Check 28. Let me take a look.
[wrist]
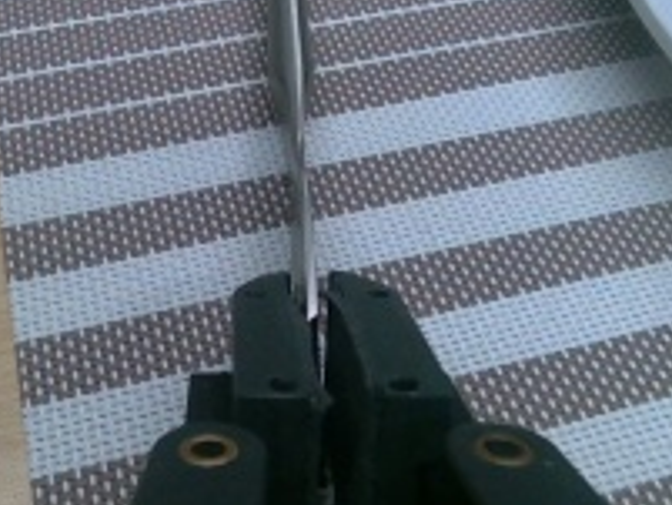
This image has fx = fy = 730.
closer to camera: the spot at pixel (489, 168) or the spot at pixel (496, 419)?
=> spot at pixel (496, 419)
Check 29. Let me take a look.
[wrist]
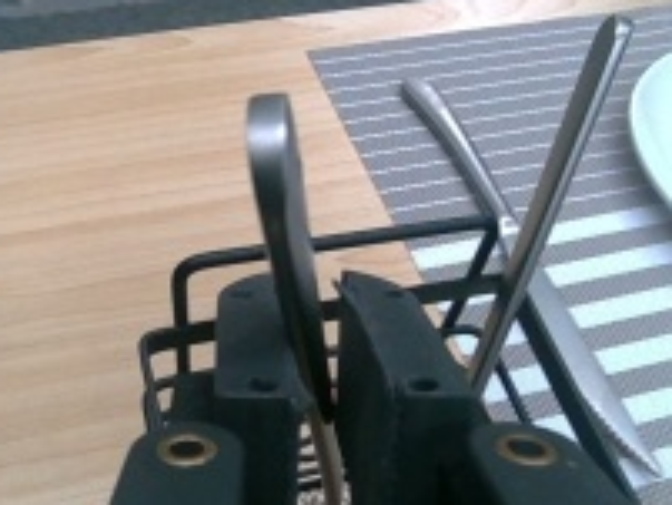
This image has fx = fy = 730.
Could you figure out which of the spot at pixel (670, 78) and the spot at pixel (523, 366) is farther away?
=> spot at pixel (670, 78)
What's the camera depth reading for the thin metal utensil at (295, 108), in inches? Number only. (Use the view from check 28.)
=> 5.3
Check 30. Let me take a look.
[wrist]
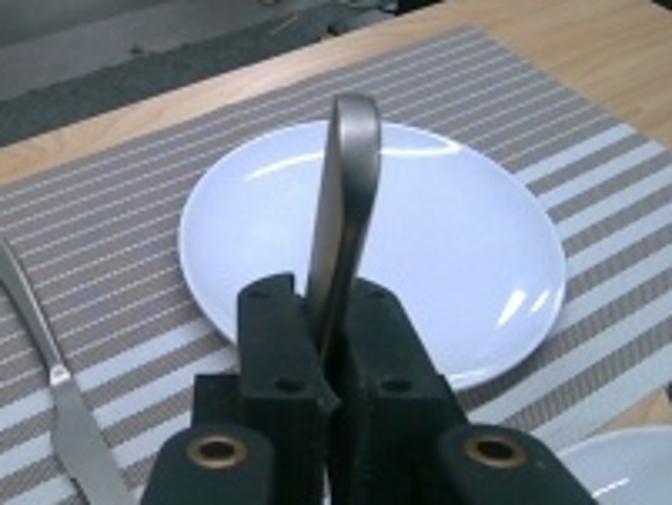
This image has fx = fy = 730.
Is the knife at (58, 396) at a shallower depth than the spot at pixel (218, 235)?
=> Yes
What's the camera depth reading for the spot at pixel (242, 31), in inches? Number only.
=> 66.5
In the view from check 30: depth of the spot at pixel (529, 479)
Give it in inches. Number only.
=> 2.7
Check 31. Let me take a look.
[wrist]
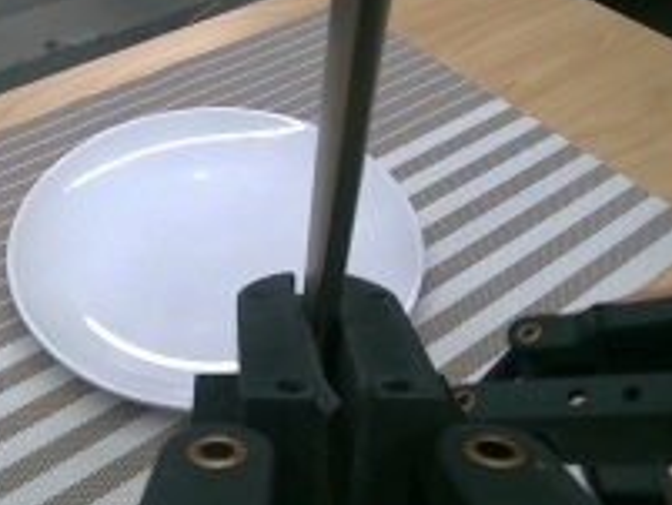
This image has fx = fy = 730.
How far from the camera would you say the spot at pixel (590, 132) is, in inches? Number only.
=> 18.5
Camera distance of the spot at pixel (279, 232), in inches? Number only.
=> 14.8
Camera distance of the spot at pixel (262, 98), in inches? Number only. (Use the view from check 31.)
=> 18.2
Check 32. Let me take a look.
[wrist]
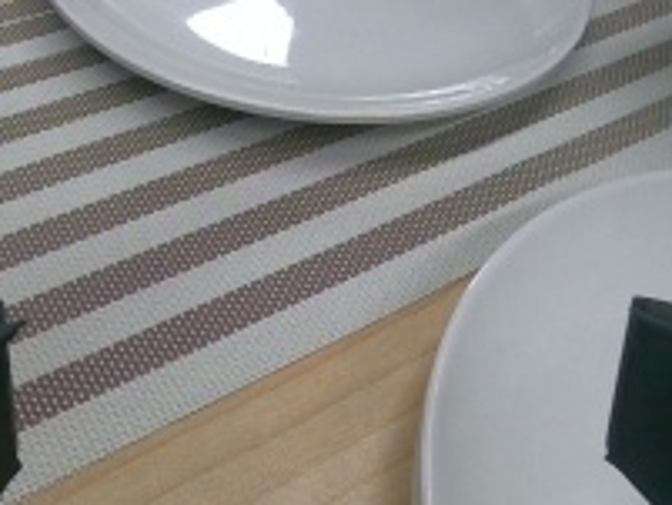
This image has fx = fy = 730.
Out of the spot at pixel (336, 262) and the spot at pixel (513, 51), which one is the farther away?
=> spot at pixel (513, 51)
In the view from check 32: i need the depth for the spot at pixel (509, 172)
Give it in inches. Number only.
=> 9.2
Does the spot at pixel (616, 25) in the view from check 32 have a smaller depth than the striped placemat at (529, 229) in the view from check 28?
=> No
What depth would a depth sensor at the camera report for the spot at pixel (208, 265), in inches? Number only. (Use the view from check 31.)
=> 14.0
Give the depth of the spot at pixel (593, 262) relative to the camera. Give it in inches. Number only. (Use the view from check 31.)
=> 15.5
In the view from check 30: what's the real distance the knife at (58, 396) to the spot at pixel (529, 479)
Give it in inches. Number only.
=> 11.3
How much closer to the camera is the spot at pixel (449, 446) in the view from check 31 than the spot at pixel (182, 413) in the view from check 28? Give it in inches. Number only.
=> 1.3
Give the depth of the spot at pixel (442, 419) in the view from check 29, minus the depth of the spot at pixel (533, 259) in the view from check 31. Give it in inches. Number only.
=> -12.4
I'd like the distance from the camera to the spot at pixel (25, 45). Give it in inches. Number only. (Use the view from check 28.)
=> 5.7
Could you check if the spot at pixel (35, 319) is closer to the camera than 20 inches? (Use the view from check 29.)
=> Yes
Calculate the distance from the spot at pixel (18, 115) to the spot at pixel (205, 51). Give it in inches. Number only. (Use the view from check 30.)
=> 17.4
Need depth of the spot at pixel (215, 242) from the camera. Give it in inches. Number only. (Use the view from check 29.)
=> 12.7
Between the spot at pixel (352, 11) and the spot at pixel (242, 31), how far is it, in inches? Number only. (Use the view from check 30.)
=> 11.0
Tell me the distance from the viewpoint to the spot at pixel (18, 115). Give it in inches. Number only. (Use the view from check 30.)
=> 55.0
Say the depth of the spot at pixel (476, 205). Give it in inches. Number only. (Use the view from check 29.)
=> 14.1
